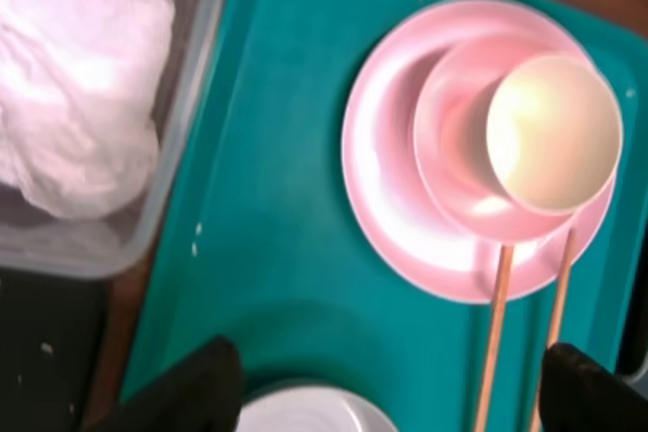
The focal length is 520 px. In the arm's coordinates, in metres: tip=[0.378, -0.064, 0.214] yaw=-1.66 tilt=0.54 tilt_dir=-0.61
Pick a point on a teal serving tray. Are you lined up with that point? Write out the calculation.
Teal serving tray: at (272, 279)
Spot straight below the gripper: (284, 237)
Offset right in the picture ≈ -0.007 m
Offset up in the picture ≈ -0.025 m
Picture right, in the arm's axes = (cos(yaw), sin(yaw)) = (cos(-1.66), sin(-1.66)) = (-0.089, -0.996)
Picture up, in the arm's axes = (-sin(yaw), cos(yaw)) = (0.996, -0.089)
Move = offset right · picture right + offset up · picture up = -0.007 · (-0.089, -0.996) + (-0.025) · (0.996, -0.089) = (-0.024, 0.009) m
Target = tip + move = (0.378, -0.064) + (-0.024, 0.009) = (0.354, -0.055) m
Distance to move = √((-0.024)² + 0.009²) = 0.026 m
Lined up (within 0.02 m)? 0.026 ≥ 0.02, so no
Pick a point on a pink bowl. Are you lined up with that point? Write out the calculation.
Pink bowl: at (479, 63)
Spot straight below the gripper: (284, 237)
Offset right in the picture ≈ 0.104 m
Offset up in the picture ≈ 0.101 m
Picture right, in the arm's axes = (cos(yaw), sin(yaw)) = (cos(-1.66), sin(-1.66)) = (-0.089, -0.996)
Picture up, in the arm's axes = (-sin(yaw), cos(yaw)) = (0.996, -0.089)
Move = offset right · picture right + offset up · picture up = 0.104 · (-0.089, -0.996) + 0.101 · (0.996, -0.089) = (0.091, -0.113) m
Target = tip + move = (0.378, -0.064) + (0.091, -0.113) = (0.469, -0.177) m
Distance to move = √(0.091² + (-0.113)²) = 0.145 m
Lined up (within 0.02 m)? 0.145 ≥ 0.02, so no
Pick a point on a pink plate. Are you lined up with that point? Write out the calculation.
Pink plate: at (440, 256)
Spot straight below the gripper: (284, 237)
Offset right in the picture ≈ 0.096 m
Offset up in the picture ≈ -0.014 m
Picture right, in the arm's axes = (cos(yaw), sin(yaw)) = (cos(-1.66), sin(-1.66)) = (-0.089, -0.996)
Picture up, in the arm's axes = (-sin(yaw), cos(yaw)) = (0.996, -0.089)
Move = offset right · picture right + offset up · picture up = 0.096 · (-0.089, -0.996) + (-0.014) · (0.996, -0.089) = (-0.022, -0.094) m
Target = tip + move = (0.378, -0.064) + (-0.022, -0.094) = (0.356, -0.158) m
Distance to move = √((-0.022)² + (-0.094)²) = 0.097 m
Lined up (within 0.02 m)? 0.097 ≥ 0.02, so no
